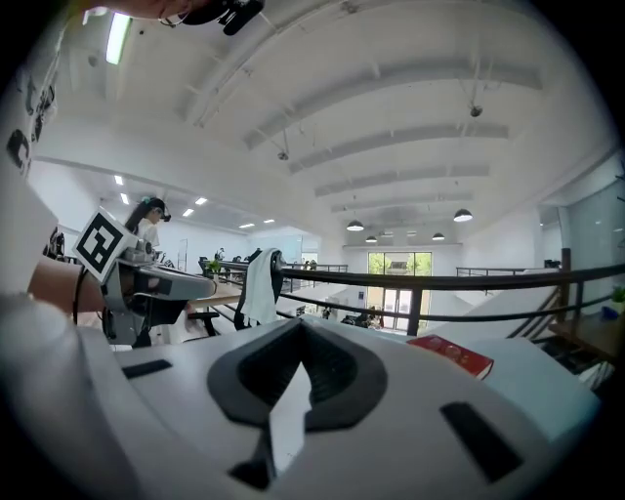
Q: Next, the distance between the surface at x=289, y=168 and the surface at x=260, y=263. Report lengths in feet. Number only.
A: 11.8
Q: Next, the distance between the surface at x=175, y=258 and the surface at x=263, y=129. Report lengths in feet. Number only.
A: 16.1
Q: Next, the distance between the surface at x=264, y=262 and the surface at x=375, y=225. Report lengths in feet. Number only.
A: 20.2
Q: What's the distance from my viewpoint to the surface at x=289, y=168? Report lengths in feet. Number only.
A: 12.3
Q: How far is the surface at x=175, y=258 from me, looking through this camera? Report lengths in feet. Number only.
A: 13.5
